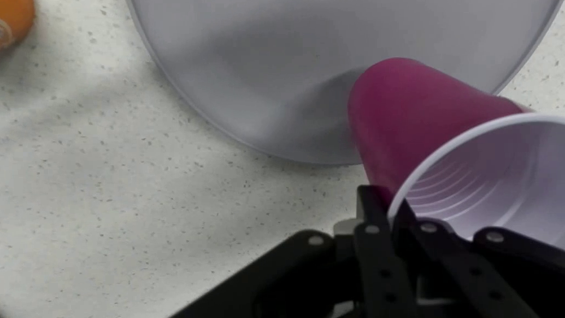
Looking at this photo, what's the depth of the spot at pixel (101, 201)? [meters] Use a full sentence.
Looking through the camera, the spot at pixel (101, 201) is about 0.322 m away.

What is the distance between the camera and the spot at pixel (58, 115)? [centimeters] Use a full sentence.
The depth of the spot at pixel (58, 115) is 28.0 cm.

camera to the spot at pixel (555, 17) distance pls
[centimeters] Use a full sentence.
The range from the camera to the spot at pixel (555, 17) is 25.1 cm.

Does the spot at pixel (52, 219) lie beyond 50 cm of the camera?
No.

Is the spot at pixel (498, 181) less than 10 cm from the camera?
No.

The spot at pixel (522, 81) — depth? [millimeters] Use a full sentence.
In this image, the depth of the spot at pixel (522, 81) is roughly 294 mm.

